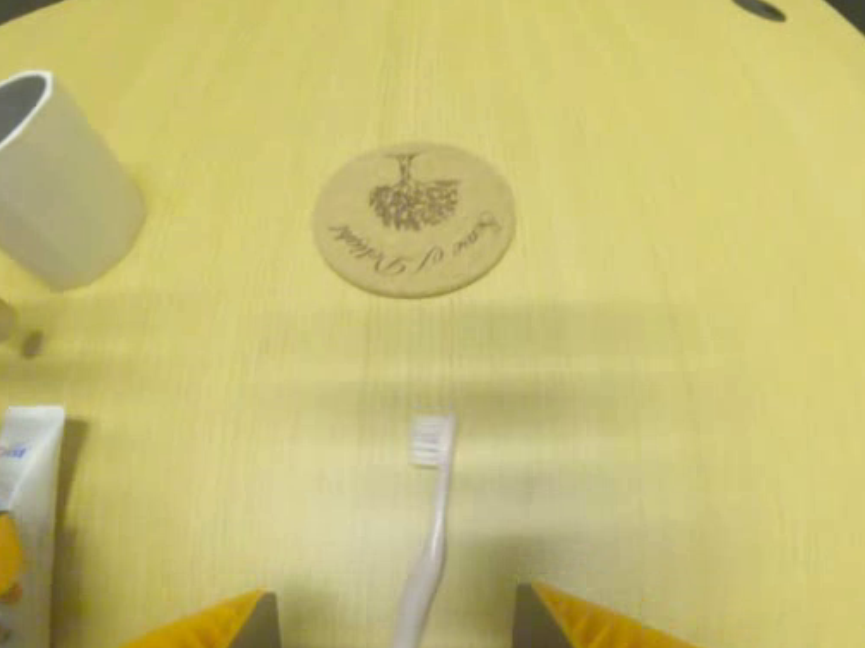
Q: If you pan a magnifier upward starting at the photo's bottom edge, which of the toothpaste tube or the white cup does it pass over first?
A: The toothpaste tube
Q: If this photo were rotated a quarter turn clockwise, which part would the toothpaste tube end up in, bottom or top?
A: Top
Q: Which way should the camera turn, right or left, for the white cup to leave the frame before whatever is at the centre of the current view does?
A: Right
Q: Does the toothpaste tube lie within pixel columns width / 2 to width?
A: No
